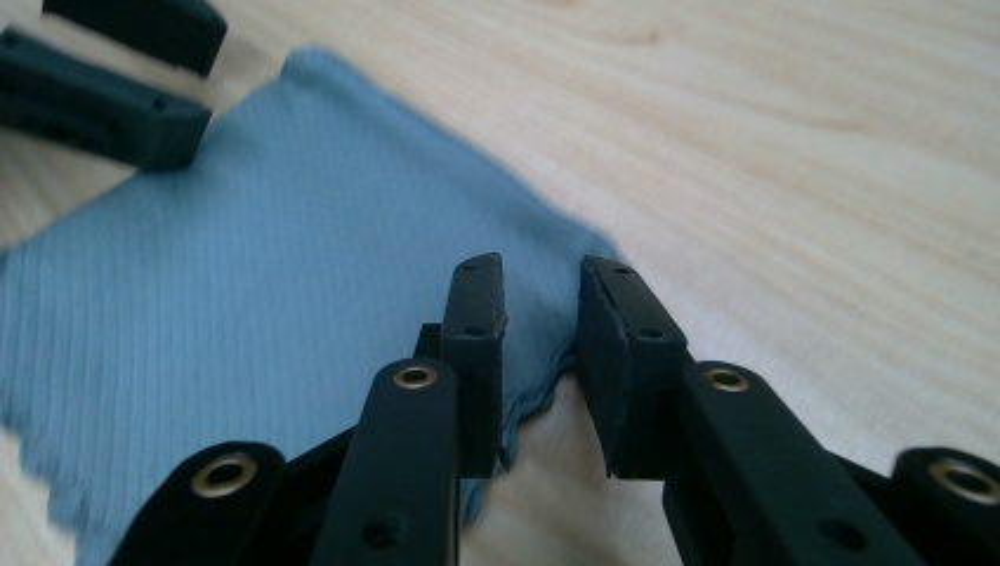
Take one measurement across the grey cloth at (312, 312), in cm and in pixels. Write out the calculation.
Physical size ≈ 12.4 cm
Endpoints: (52, 492), (508, 178)
Size in pixels = √((508 - 52)² + (492 - 178)²) = 554 px
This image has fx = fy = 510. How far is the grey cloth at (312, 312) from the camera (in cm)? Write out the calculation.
Depth = focal length × physical size / size in pixels = 510 × 12.4 / 554 = 11.4 cm
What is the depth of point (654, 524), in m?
0.10
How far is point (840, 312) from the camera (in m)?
0.12
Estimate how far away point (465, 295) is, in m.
0.08
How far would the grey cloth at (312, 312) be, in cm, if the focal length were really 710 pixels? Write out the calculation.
Depth = focal length × physical size / size in pixels = 710 × 12.4 / 554 = 15.9 cm
